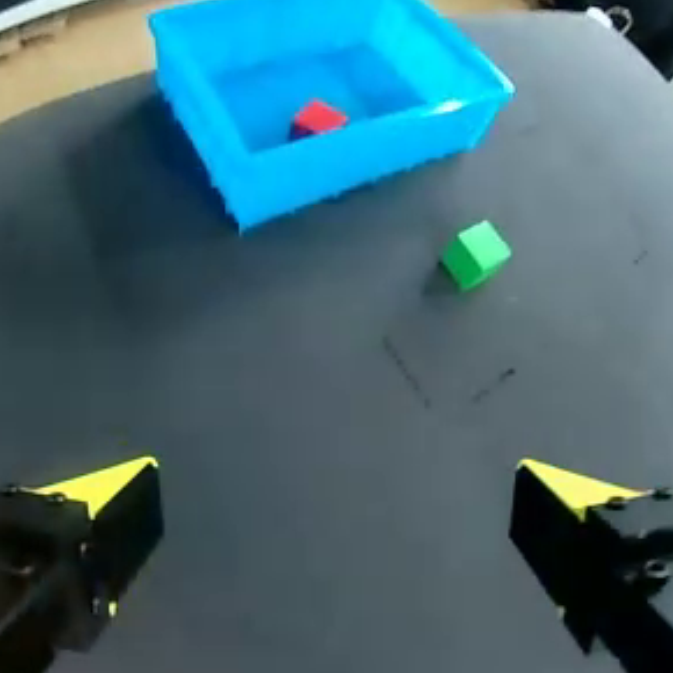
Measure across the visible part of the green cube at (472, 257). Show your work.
True size ≈ 4.3 cm
Opposite edges: (451, 273), (501, 235)
Apparent size = √((501 - 451)² + (273 - 235)²) = 63 px
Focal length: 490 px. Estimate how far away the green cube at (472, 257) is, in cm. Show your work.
Distance = focal length · true size / apparent size = 490 · 4.3 / 63 = 33.4 cm
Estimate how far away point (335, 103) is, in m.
0.376
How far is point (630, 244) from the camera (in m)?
0.390
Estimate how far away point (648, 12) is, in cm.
129.9
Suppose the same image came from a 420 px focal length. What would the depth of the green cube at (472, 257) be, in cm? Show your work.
Distance = focal length · true size / apparent size = 420 · 4.3 / 63 = 28.7 cm
